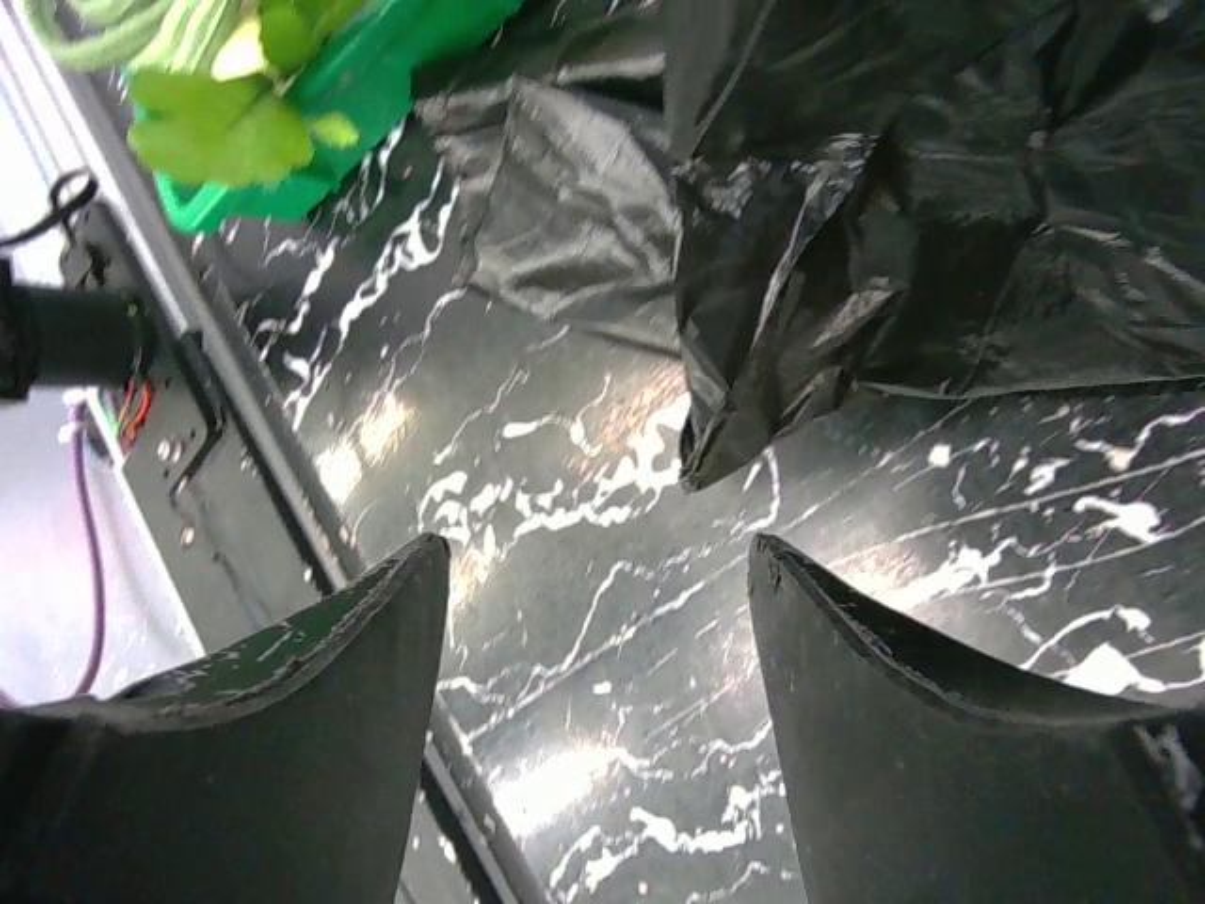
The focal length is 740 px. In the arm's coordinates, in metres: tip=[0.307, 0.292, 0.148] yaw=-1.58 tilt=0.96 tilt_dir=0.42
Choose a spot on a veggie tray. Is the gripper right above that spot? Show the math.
Veggie tray: at (405, 38)
Going straight down, the gripper lands at: (796, 503)
Error right in the picture ≈ -0.139 m
Error up in the picture ≈ 0.181 m
Picture right, in the arm's axes = (cos(yaw), sin(yaw)) = (cos(-1.58), sin(-1.58)) = (-0.009, -1.000)
Picture up, in the arm's axes = (-sin(yaw), cos(yaw)) = (1.000, -0.009)
Move = error right × picture right + error up × picture up = -0.139 × (-0.009, -1.000) + 0.181 × (1.000, -0.009) = (0.182, 0.137) m
New position = tip + move = (0.307, 0.292) + (0.182, 0.137) = (0.489, 0.429) m
Length of the move = √(0.182² + 0.137²) = 0.228 m
Lined up (within 0.02 m)? 0.228 ≥ 0.02, so no
